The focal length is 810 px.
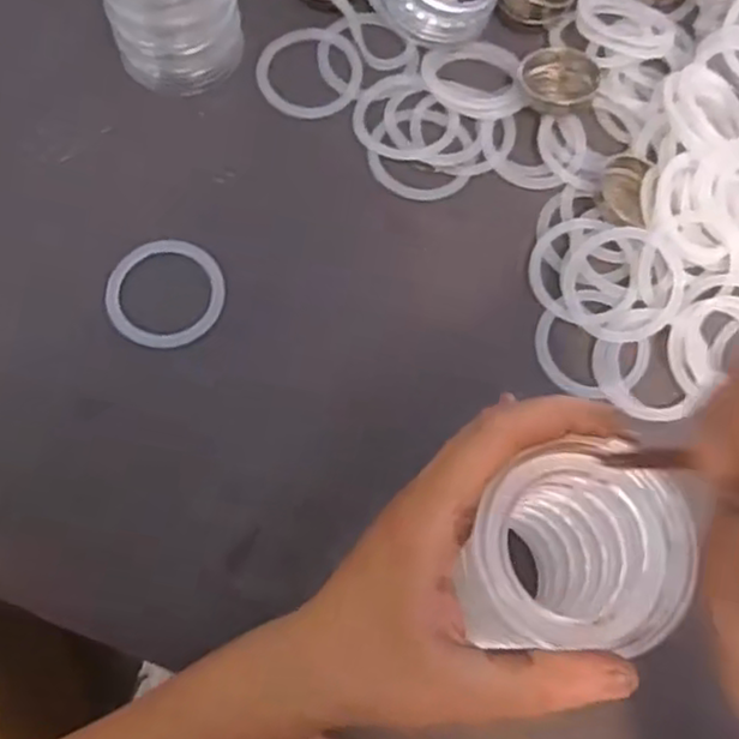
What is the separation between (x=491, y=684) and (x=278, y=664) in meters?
0.072

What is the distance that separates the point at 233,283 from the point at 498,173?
158mm

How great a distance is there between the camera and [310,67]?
1.539ft

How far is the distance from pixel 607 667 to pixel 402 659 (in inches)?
2.33

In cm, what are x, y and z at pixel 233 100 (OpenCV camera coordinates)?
(-7.8, -15.3, 46.4)

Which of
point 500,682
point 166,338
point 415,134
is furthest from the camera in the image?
point 415,134

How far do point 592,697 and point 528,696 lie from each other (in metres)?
0.018

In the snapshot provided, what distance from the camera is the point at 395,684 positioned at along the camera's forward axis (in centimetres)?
24.4

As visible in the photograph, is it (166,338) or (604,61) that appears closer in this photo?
(166,338)

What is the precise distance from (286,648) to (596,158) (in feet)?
1.044

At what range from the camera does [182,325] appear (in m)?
0.411

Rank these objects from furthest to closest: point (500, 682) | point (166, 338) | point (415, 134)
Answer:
1. point (415, 134)
2. point (166, 338)
3. point (500, 682)

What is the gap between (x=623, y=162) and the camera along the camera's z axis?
441 mm

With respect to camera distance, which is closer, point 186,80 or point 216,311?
point 216,311

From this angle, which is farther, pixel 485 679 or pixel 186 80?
pixel 186 80

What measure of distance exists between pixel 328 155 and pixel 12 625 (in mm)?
597

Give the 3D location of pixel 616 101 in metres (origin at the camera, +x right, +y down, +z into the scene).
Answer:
(0.141, -0.153, 0.466)

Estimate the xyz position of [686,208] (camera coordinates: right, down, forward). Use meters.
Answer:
(0.167, -0.085, 0.430)

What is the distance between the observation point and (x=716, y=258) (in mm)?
435

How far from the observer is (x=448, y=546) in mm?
248

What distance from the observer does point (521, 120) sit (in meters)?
0.459

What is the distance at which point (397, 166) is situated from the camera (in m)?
0.450

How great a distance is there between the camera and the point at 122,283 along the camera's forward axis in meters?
0.414
